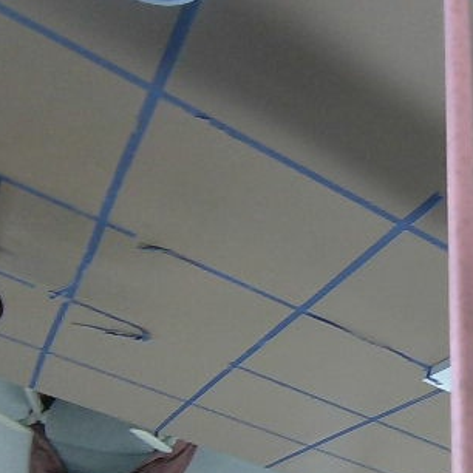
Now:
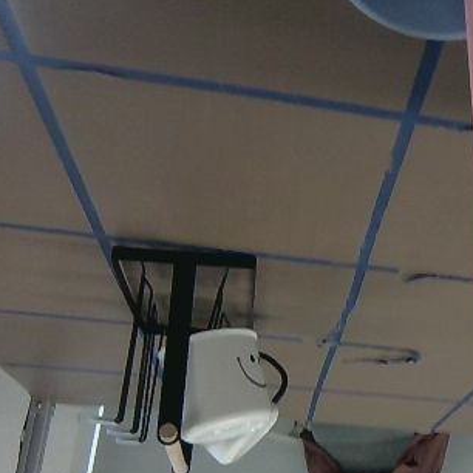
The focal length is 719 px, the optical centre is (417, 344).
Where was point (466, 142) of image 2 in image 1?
[200, 129]
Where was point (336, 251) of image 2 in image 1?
[78, 197]
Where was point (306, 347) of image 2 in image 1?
[38, 295]
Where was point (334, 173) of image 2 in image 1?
[84, 119]
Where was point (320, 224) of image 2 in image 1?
[66, 165]
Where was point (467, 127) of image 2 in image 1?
[202, 116]
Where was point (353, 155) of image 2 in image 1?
[102, 107]
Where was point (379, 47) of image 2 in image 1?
[133, 19]
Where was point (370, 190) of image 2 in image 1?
[115, 146]
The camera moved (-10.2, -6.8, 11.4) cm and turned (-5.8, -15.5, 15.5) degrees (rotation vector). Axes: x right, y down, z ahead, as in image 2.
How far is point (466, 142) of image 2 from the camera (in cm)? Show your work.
Same point in image 1: (200, 129)
Lens distortion: small
With the camera's turn undone = (200, 129) rotated by (5.8, 15.5, -15.5) degrees = (338, 101)
Parallax in x = 338 - 466 = -128 px
Pixels from centre = 338 - 417 = -79 px
Depth = (focal length · move right - pixels from centre · move ahead) / parallax = (719 · (-10.2) - (-79) · 11.4) / (-128) = (-7333.8 - (-900.6)) / (-128) = -6433.2 / (-128) = 50.3 cm
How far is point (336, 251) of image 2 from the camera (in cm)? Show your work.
Same point in image 1: (78, 197)
Lens distortion: small
With the camera's turn undone = (78, 197) rotated by (5.8, 15.5, -15.5) degrees = (254, 202)
Parallax in x = 254 - 336 = -82 px
Pixels from centre = 254 - 417 = -163 px
Depth = (focal length · move right - pixels from centre · move ahead) / parallax = (719 · (-10.2) - (-163) · 11.4) / (-82) = (-7333.8 - (-1858.2)) / (-82) = -5475.6 / (-82) = 66.8 cm
